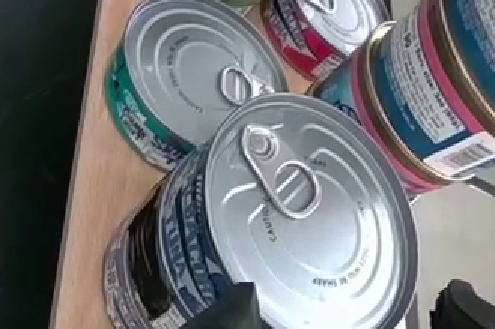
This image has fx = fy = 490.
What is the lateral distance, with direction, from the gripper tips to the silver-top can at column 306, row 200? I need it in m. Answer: Left 0.012 metres
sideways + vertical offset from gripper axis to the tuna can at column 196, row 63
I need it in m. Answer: Left 0.063 metres / up 0.046 metres
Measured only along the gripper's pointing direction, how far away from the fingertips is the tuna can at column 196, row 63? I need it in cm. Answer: 14.2 centimetres
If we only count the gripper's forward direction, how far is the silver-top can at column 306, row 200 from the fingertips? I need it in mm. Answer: 54 millimetres
